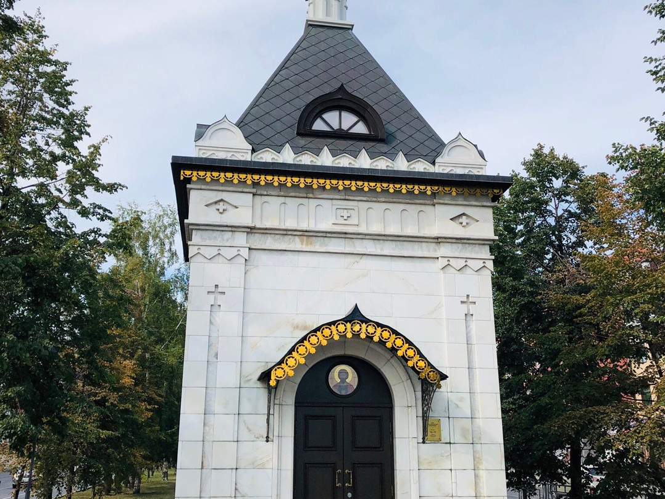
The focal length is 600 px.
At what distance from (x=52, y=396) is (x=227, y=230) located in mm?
7422

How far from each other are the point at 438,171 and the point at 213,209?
4325 mm

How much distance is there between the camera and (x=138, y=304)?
2766cm

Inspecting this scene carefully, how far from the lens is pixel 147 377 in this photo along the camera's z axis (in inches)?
1058

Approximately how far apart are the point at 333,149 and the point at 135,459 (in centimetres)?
1757

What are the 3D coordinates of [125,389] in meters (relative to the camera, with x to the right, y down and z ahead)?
(-8.03, 5.41, 23.27)

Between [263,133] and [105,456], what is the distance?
15.4 meters

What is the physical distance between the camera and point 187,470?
9.45 meters

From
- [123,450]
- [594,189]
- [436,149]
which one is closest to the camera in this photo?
[436,149]

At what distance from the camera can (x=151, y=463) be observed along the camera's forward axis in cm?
2761

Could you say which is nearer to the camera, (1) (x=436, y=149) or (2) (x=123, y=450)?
(1) (x=436, y=149)

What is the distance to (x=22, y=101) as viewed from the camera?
16645mm

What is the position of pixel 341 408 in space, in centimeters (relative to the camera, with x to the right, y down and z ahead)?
(16, 276, 1046)

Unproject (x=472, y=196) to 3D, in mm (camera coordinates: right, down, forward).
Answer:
(2693, -1019, 11600)

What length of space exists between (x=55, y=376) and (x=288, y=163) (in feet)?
28.8

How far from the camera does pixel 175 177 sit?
1126 centimetres

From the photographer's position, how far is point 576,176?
22.0m

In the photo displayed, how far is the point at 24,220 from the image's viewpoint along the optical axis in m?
14.5

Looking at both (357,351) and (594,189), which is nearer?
(357,351)

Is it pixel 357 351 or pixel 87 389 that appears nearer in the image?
pixel 357 351

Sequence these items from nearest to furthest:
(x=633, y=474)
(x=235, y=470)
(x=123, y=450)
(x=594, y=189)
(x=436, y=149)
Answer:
(x=235, y=470), (x=436, y=149), (x=633, y=474), (x=594, y=189), (x=123, y=450)

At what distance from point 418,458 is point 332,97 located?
7287 mm

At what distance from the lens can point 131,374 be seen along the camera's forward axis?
914 inches
